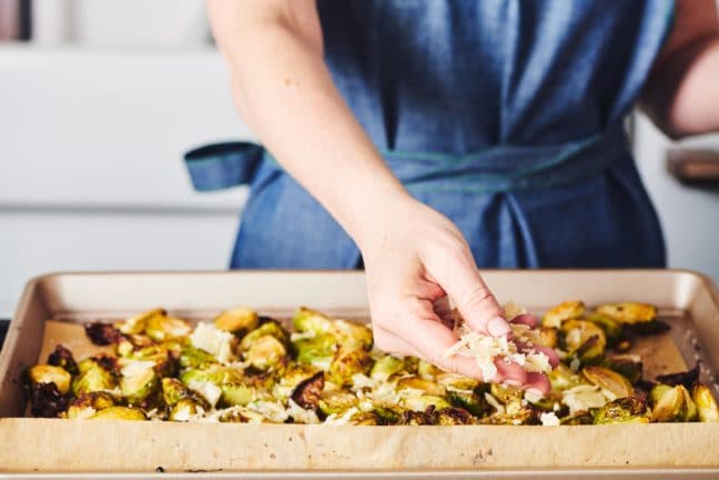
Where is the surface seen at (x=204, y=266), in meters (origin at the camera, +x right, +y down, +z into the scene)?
(-0.42, 0.07, 2.80)

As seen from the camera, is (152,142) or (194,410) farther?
(152,142)

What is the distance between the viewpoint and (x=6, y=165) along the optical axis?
263cm

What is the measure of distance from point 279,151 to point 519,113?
0.48m

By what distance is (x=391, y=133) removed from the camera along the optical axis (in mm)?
1495

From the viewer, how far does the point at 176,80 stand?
8.41ft

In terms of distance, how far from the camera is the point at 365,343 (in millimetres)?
1227

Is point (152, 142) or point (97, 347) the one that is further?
point (152, 142)

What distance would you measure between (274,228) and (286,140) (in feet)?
1.53

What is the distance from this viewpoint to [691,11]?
5.30ft

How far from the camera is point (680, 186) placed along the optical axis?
2.88 meters

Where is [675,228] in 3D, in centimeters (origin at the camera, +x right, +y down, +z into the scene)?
(89, -3, 292)

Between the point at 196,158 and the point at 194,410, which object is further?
the point at 196,158

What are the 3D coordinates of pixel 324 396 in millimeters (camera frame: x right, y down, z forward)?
(-38, 168, 1111)

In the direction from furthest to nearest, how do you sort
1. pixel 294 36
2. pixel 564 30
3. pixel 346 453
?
pixel 564 30, pixel 294 36, pixel 346 453

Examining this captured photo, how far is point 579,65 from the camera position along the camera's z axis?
1500 mm

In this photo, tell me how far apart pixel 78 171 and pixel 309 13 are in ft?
5.07

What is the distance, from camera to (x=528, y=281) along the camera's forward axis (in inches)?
52.7

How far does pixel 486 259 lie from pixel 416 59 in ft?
1.01

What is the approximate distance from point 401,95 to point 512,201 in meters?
0.22

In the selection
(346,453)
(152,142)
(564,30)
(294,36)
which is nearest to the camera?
(346,453)

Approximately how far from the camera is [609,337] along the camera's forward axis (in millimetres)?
1267

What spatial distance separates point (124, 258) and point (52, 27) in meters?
0.67
